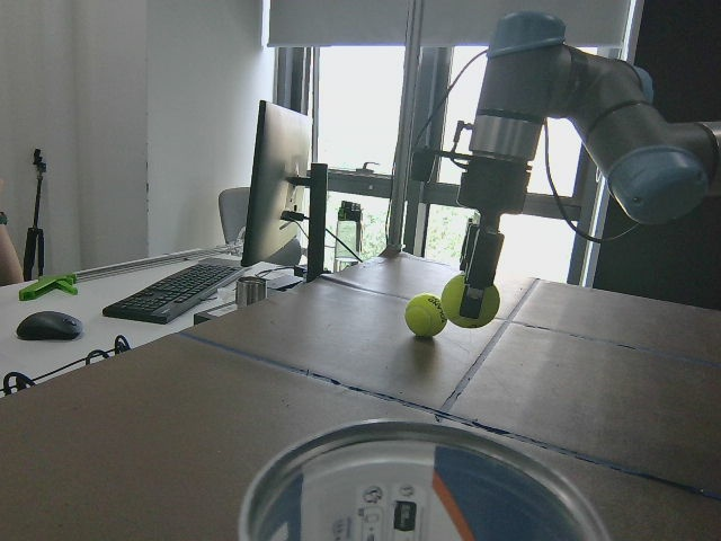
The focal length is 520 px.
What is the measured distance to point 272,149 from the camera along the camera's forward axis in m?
1.034

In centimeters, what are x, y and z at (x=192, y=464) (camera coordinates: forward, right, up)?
(46.1, -14.8, -16.8)

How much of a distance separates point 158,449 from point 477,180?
0.405 meters

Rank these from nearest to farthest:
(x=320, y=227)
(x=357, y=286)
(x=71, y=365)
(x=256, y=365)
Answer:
(x=256, y=365)
(x=71, y=365)
(x=357, y=286)
(x=320, y=227)

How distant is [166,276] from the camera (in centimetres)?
139.8

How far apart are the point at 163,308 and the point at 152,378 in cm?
51.8

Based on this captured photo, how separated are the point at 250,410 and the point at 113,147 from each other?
6.823ft

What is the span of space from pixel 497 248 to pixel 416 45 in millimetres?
961

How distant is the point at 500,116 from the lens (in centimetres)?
52.6

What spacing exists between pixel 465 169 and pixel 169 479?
40.5cm

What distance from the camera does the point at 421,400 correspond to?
2.021 feet

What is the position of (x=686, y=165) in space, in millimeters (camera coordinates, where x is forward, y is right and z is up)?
(481, 300, 100)

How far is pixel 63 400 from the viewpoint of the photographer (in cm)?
54.7

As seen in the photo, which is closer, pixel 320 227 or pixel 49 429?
pixel 49 429

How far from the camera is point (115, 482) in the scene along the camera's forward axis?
1.407ft

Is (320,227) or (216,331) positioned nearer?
(216,331)

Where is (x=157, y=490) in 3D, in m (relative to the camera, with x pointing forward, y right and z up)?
(0.424, -0.165, -0.176)

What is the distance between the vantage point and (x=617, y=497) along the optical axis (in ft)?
1.529

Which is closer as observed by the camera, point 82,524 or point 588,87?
point 82,524

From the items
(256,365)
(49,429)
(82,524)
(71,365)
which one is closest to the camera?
(82,524)

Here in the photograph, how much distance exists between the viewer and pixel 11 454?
0.451 metres

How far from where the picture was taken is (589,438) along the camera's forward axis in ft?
1.841

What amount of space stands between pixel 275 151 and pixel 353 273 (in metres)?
0.324
